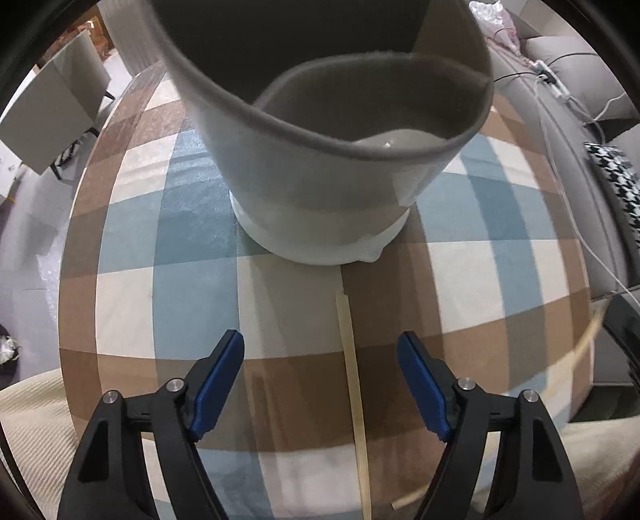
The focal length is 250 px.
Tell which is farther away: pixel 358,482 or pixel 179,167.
pixel 179,167

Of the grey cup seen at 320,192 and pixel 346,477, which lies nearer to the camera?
grey cup seen at 320,192

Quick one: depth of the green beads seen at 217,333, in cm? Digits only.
Not in view

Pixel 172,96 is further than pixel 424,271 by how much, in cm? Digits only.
2.9

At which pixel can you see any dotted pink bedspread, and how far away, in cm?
No dotted pink bedspread in view

